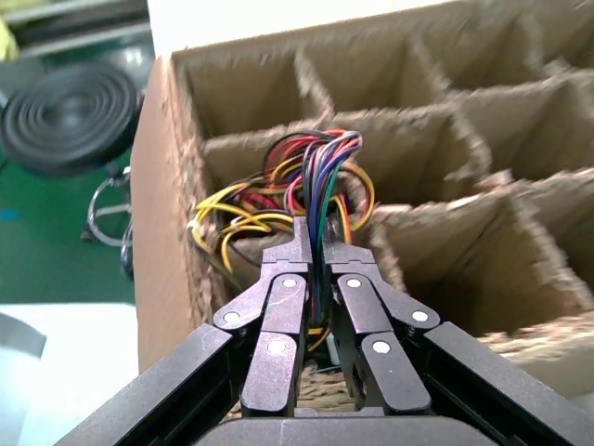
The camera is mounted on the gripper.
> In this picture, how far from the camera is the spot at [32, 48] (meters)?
I'd say 1.297m.
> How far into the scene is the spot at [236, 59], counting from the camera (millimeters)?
Around 312mm.
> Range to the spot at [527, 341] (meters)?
Roughly 0.191m from the viewpoint.
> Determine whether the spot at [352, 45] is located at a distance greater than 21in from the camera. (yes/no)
No
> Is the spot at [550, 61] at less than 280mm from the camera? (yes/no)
No
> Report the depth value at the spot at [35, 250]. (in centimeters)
Looks like 136.1cm.
